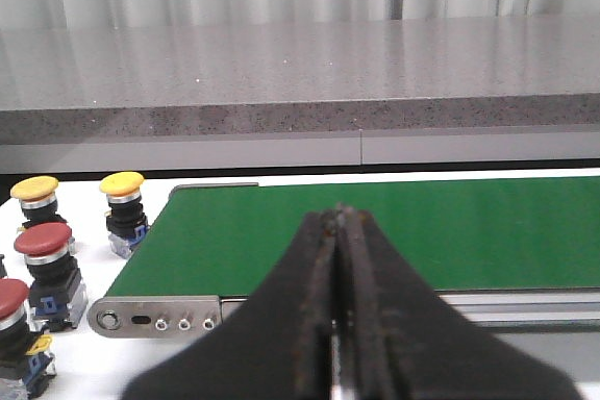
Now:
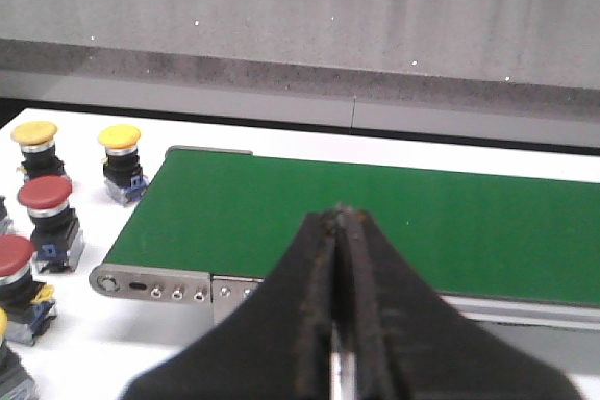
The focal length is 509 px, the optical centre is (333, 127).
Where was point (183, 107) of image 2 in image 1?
[189, 162]
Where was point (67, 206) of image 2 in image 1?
[67, 253]
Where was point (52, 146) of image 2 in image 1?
[54, 201]
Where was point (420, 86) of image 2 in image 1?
[425, 111]
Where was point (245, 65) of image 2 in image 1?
[246, 109]
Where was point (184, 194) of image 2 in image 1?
[189, 227]
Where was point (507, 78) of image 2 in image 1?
[513, 93]
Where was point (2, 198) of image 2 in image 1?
[1, 256]
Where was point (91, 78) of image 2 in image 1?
[94, 142]
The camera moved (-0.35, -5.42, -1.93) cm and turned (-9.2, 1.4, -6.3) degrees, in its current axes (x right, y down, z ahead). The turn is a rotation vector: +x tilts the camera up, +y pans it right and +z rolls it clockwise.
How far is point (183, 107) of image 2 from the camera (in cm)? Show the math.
Match in image 1: (189, 162)
Lens distortion: small
With the camera's turn undone = (189, 162) rotated by (9.2, -1.4, 6.3) degrees = (176, 63)
Disparity in y = 63 - 107 = -44 px
Pixels from centre = 63 - 127 = -64 px
Depth = (focal length · move down - pixels from centre · move ahead) / disparity = (509 · (-5.42) - (-64) · (-1.93)) / (-44) = (-2758.78 - 123.52) / (-44) = -2882.3 / (-44) = 65.5 cm
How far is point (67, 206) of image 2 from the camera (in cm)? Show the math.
Match in image 1: (67, 253)
Lens distortion: small
With the camera's turn undone = (67, 253) rotated by (9.2, -1.4, 6.3) degrees = (49, 140)
Disparity in y = 140 - 206 = -66 px
Pixels from centre = 140 - 127 = 13 px
Depth = (focal length · move down - pixels from centre · move ahead) / disparity = (509 · (-5.42) - 13 · (-1.93)) / (-66) = (-2758.78 - (-25.09)) / (-66) = -2733.69 / (-66) = 41.4 cm
